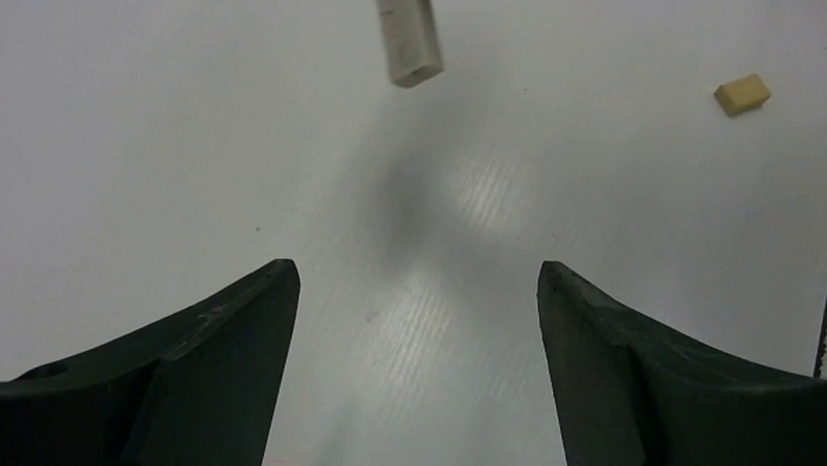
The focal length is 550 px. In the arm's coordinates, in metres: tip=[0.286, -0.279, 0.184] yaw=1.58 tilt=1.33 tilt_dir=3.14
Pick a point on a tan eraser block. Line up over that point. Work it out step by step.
Tan eraser block: at (742, 95)
Spot straight below the gripper: (414, 377)
Gap right in the picture ≈ 0.241 m
Gap up in the picture ≈ 0.202 m
Picture right, in the arm's axes = (cos(yaw), sin(yaw)) = (cos(1.58), sin(1.58)) = (-0.009, 1.000)
Picture up, in the arm's axes = (-sin(yaw), cos(yaw)) = (-1.000, -0.009)
Move = gap right × picture right + gap up × picture up = 0.241 × (-0.009, 1.000) + 0.202 × (-1.000, -0.009) = (-0.204, 0.239) m
Goal = tip + move = (0.286, -0.279) + (-0.204, 0.239) = (0.082, -0.040) m
Distance to move = √((-0.204)² + 0.239²) = 0.314 m
Lined up before moving (within 0.02 m)? 0.314 ≥ 0.02, so no
